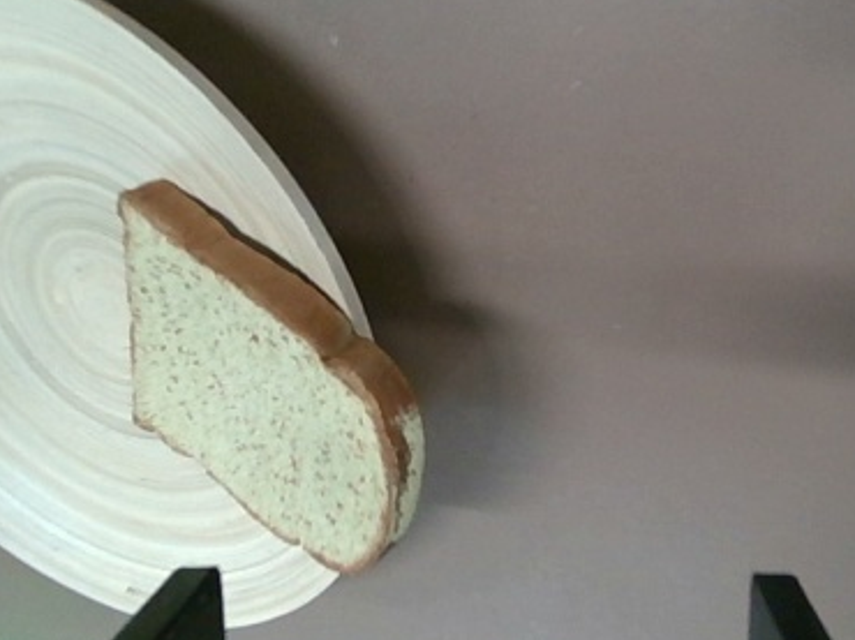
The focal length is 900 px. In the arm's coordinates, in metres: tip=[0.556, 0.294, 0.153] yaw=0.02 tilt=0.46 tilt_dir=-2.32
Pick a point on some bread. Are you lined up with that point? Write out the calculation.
Bread: pixel (259, 389)
Spot straight below the gripper: (667, 259)
Error right in the image ≈ -0.127 m
Error up in the image ≈ -0.043 m
Image right, in the arm's axes = (cos(yaw), sin(yaw)) = (cos(0.02), sin(0.02)) = (1.000, 0.020)
Image up, in the arm's axes = (-sin(yaw), cos(yaw)) = (-0.020, 1.000)
Move = error right * image right + error up * image up = -0.127 * (1.000, 0.020) + (-0.043) * (-0.020, 1.000) = (-0.126, -0.046) m
Goal = tip + move = (0.556, 0.294) + (-0.126, -0.046) = (0.430, 0.248) m
Distance to move = sqrt((-0.126)^2 + (-0.046)^2) = 0.134 m
Lined up (within 0.02 m)? 0.134 >= 0.02, so no
